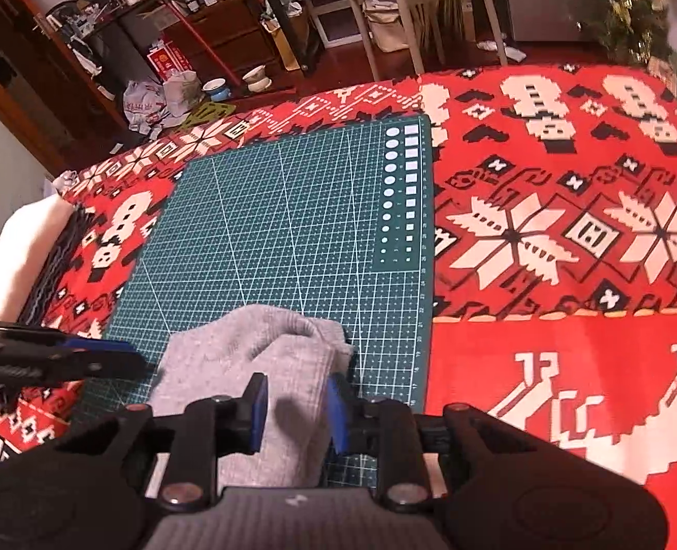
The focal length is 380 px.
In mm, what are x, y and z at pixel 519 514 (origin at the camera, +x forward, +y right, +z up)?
(45, 29, -36)

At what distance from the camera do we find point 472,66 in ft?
4.12

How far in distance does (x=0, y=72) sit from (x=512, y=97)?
3361mm

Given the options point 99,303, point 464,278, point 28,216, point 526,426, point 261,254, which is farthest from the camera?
point 28,216

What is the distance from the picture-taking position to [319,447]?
0.523 ft

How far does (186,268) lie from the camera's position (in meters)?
0.33

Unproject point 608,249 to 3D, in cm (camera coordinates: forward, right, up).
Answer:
(21.7, 18.9, 1.9)

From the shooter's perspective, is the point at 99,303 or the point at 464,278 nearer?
the point at 464,278

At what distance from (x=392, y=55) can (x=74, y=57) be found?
65.59 inches

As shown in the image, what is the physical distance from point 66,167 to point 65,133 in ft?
4.13

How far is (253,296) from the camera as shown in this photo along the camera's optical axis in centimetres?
29.0

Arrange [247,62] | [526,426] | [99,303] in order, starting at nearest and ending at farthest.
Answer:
[526,426] → [99,303] → [247,62]

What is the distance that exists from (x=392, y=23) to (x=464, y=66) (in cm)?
40.5

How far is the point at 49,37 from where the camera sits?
1.31 m

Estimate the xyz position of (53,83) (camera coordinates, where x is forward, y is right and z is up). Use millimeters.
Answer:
(1889, -1951, 1402)

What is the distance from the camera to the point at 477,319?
0.23 metres

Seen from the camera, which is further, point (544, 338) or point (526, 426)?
point (544, 338)

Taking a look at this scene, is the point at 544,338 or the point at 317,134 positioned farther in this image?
the point at 317,134

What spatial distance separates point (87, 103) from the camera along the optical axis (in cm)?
202.6

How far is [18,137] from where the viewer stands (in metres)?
1.30

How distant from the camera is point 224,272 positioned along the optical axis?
0.32 m

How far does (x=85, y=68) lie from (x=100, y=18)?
1.068 feet

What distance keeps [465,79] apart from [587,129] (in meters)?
0.15
